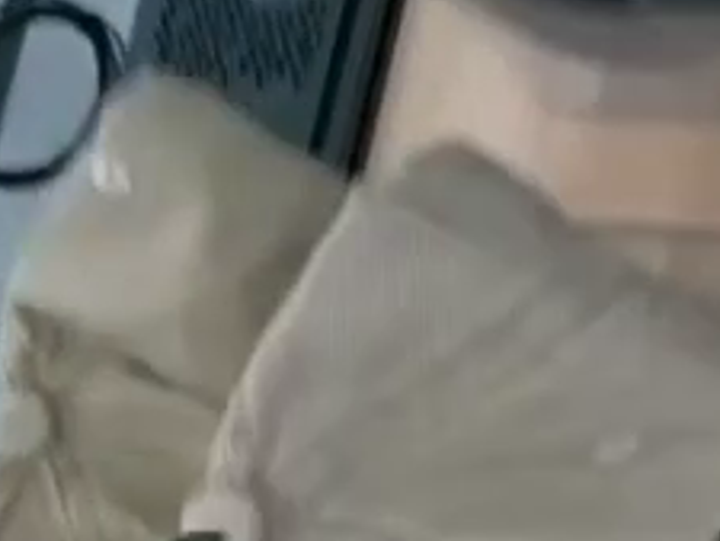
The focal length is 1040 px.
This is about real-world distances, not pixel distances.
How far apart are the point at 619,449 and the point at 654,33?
20.9 cm

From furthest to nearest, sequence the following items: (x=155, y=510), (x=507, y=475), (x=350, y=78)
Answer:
(x=350, y=78) > (x=155, y=510) > (x=507, y=475)

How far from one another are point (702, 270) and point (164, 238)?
0.599ft

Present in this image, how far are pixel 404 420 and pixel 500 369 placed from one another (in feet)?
0.059

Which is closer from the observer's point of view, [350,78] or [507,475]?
[507,475]

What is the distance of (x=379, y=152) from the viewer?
381mm

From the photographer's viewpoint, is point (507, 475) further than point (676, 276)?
No

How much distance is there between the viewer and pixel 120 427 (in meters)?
0.235

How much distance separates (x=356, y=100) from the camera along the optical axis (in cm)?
37.8

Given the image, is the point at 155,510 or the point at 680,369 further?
the point at 155,510

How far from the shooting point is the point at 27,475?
0.241 meters

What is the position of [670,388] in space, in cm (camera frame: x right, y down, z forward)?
(5.0, 1.9, 16.7)

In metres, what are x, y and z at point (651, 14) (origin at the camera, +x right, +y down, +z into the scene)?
(0.073, -0.063, 0.265)

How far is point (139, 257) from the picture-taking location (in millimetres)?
210

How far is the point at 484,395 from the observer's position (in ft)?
0.557

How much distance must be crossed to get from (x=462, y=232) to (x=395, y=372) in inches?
1.13

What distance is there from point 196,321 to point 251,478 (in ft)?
0.172

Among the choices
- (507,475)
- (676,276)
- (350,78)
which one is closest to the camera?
(507,475)

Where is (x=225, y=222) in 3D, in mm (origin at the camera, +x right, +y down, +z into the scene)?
(-26, -9, 205)

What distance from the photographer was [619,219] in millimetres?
336

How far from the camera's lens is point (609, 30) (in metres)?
0.328

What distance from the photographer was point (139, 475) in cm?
23.5

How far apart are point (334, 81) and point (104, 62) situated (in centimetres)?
125.5
